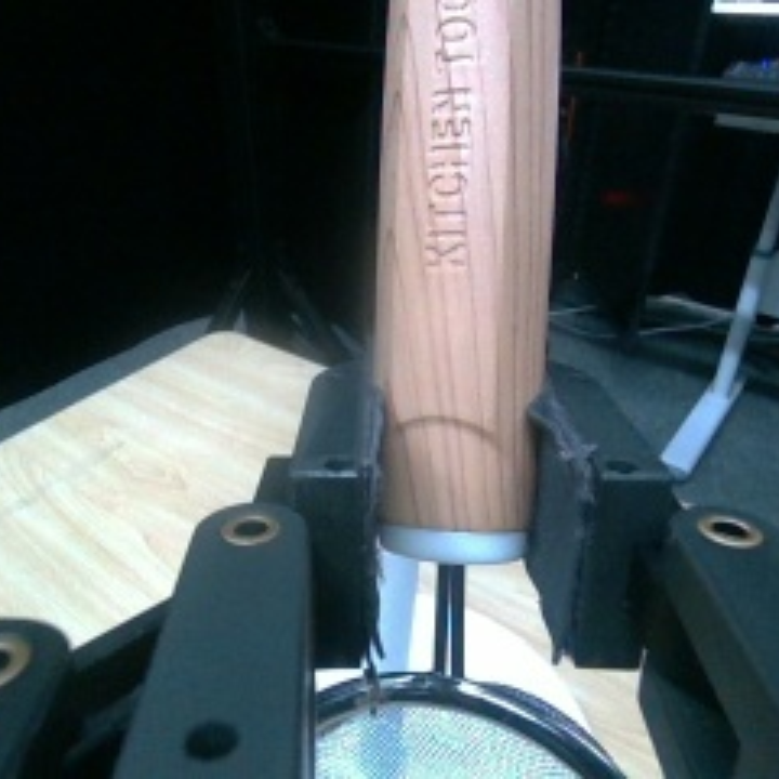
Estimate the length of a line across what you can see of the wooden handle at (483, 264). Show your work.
True size ≈ 2.2 cm
Endpoints: (376, 260), (545, 267)
Size in the image = √((545 - 376)² + (267 - 260)²) = 169 px
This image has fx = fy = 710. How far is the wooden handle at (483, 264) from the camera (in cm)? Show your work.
Depth = focal length × true size / size in the image = 710 × 2.2 / 169 = 9.2 cm
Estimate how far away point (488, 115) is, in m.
0.09
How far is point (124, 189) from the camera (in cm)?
143.6
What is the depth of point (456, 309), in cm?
9.1
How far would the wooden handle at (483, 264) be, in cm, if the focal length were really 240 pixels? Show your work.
Depth = focal length × true size / size in the image = 240 × 2.2 / 169 = 3.1 cm
